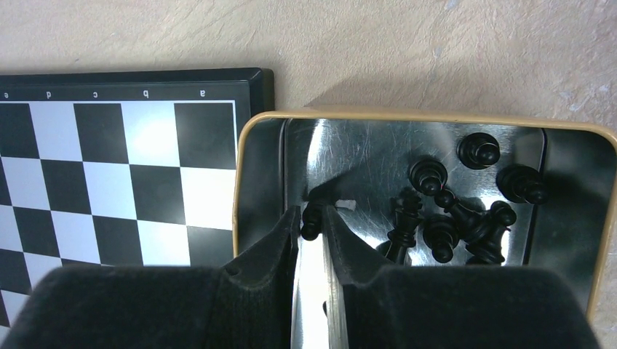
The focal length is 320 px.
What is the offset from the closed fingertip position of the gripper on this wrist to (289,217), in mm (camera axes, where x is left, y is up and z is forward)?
(8, 0, -27)

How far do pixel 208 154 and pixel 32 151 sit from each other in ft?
0.380

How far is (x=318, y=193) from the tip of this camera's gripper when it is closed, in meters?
0.012

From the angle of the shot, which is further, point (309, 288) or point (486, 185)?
point (309, 288)

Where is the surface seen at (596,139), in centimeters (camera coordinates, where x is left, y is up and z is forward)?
(-7.9, 1.1, 8.8)

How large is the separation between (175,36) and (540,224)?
0.627 feet

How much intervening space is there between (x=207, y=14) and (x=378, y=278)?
0.524ft

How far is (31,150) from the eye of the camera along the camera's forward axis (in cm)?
18.1

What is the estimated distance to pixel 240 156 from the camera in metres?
0.110

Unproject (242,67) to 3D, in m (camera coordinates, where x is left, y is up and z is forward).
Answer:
(0.035, 0.055, 0.155)

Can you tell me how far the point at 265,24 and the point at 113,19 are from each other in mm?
87

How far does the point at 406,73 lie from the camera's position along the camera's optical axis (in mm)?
137

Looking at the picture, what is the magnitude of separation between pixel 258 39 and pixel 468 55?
9.4 cm

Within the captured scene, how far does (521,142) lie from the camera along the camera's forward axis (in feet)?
0.422

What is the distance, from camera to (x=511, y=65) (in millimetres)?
127

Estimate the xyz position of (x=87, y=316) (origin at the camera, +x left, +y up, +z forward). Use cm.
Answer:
(2.2, -1.4, 3.1)

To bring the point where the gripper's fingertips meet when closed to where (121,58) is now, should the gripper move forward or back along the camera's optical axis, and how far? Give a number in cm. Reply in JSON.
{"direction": "forward", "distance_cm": 2.1}

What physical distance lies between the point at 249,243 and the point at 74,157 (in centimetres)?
12.2

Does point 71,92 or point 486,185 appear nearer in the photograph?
point 486,185

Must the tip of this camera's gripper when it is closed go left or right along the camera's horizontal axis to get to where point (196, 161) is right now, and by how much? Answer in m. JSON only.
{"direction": "left", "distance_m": 0.056}

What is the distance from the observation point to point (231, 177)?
153 mm

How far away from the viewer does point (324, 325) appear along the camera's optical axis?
17.4 cm

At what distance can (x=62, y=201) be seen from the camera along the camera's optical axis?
0.184 meters

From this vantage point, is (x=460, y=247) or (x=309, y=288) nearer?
(x=460, y=247)

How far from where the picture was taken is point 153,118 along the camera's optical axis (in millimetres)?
155
